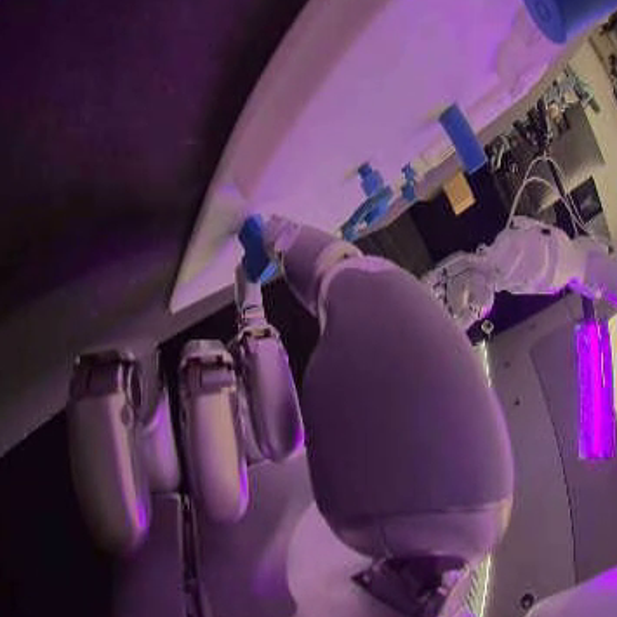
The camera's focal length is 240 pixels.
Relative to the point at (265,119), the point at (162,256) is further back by 4 cm.
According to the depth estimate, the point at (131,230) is 8 cm from the camera.
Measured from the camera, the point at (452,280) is 38 cm away.
